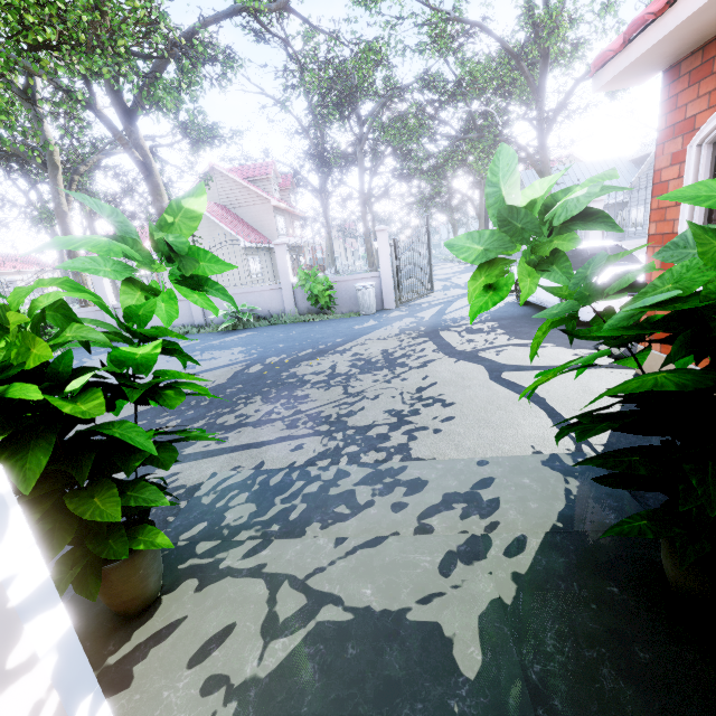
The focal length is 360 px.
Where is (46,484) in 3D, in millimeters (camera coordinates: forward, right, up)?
(1286, -1119, -456)

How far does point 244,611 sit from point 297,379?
427cm

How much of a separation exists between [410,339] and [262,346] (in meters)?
3.57

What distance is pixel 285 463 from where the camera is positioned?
3336 mm

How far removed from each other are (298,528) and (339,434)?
1515mm

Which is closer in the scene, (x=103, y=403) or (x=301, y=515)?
(x=103, y=403)

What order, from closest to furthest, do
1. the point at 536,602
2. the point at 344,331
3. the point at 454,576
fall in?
the point at 536,602 < the point at 454,576 < the point at 344,331

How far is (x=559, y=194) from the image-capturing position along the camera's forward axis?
1.63m

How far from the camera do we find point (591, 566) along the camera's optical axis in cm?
155

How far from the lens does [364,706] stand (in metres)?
1.17

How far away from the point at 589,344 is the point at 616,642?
5298 mm

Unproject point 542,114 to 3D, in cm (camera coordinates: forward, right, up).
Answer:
(1639, 843, 1114)

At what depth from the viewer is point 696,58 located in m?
3.13

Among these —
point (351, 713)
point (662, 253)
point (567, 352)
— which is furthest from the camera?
point (567, 352)

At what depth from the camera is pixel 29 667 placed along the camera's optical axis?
771mm

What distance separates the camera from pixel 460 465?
271 centimetres

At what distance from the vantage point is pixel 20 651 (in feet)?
2.48

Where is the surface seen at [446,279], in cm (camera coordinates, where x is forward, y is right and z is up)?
(1961, 487, 432)

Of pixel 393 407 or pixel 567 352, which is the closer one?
pixel 393 407

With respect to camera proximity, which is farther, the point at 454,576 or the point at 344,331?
the point at 344,331

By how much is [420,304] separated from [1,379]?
1126 cm

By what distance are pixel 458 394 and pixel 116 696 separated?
12.5ft

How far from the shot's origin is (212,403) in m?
5.17
